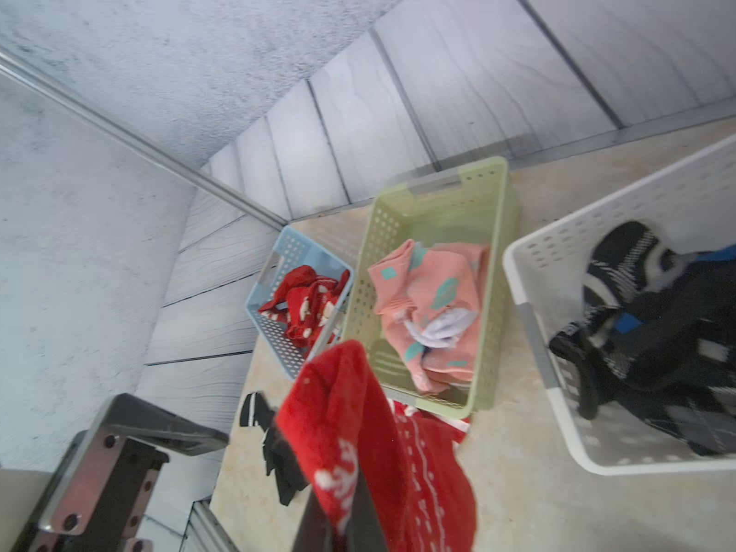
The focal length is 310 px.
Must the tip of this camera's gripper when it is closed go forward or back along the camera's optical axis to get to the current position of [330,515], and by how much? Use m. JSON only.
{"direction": "back", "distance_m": 0.027}

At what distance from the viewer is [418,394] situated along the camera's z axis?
0.378m

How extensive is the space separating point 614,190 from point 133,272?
828 mm

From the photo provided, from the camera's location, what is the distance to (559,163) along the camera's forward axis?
1.427 feet

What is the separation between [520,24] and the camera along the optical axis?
0.347 m

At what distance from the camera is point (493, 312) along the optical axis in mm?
370

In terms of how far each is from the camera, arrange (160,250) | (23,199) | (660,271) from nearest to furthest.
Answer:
(660,271) → (23,199) → (160,250)

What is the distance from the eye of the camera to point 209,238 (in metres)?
0.738

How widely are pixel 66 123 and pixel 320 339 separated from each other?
61.9 centimetres

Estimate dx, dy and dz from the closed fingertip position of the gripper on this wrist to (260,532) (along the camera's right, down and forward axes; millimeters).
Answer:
(-200, 401, 457)

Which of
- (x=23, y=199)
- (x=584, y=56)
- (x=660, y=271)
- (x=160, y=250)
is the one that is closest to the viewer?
(x=660, y=271)

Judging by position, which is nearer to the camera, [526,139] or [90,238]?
[526,139]

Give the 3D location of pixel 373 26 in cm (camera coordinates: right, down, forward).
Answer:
(0.4, -27.1, 38.0)

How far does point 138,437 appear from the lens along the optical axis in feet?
0.581

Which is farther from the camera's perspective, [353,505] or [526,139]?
[526,139]

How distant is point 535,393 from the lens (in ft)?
1.185

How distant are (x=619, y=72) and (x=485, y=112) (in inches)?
5.36

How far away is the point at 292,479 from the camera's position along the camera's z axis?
519mm

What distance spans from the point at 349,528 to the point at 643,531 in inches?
14.08

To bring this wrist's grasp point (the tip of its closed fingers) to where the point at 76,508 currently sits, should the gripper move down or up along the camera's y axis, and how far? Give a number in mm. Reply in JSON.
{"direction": "down", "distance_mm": 61}

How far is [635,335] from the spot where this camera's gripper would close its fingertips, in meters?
0.268

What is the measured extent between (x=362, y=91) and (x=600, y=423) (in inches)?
18.48

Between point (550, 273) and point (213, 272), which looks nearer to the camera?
point (550, 273)

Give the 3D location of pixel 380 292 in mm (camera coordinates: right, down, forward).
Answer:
(15, 23, 430)

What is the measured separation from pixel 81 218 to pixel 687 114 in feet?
3.037

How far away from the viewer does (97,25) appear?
417 millimetres

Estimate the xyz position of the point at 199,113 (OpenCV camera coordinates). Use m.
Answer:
(-0.304, -0.269, 0.543)
